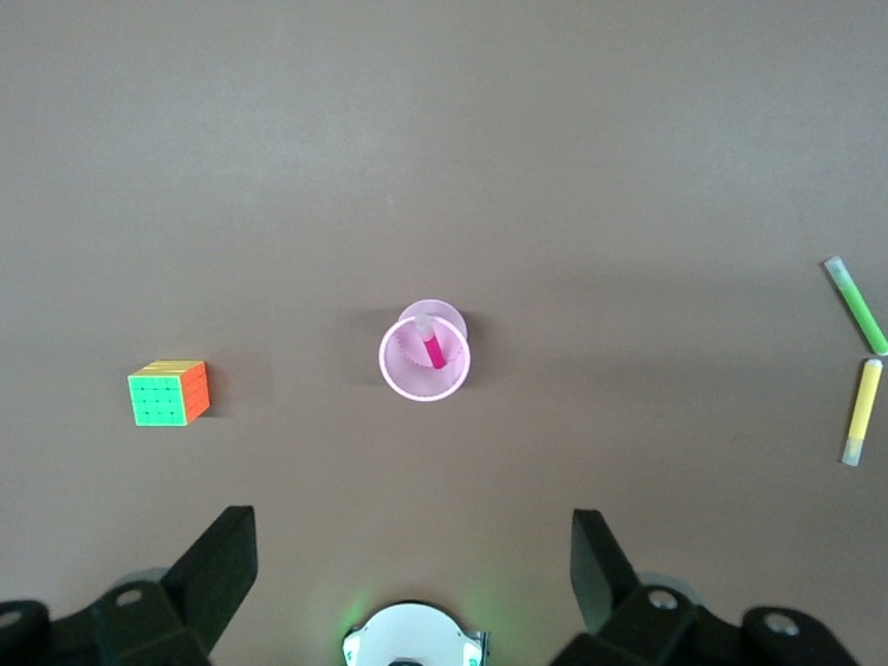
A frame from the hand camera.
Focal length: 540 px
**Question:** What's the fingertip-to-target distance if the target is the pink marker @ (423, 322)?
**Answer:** It measures 36 cm.

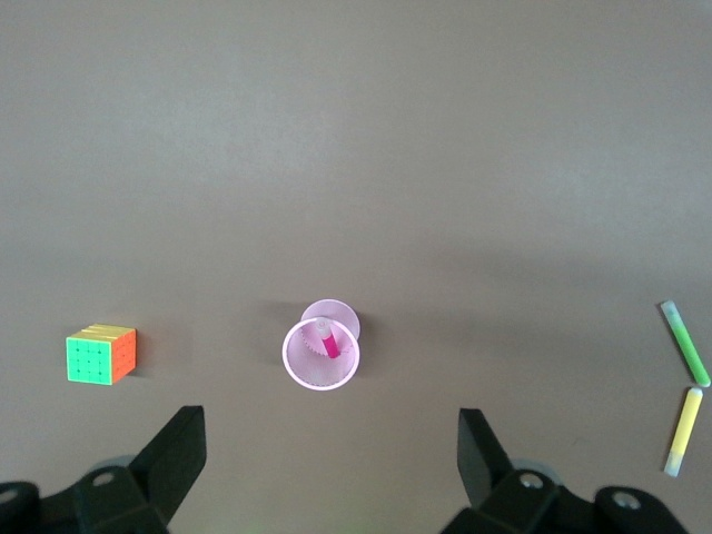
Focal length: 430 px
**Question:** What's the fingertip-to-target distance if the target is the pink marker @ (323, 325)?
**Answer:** It measures 32 cm.

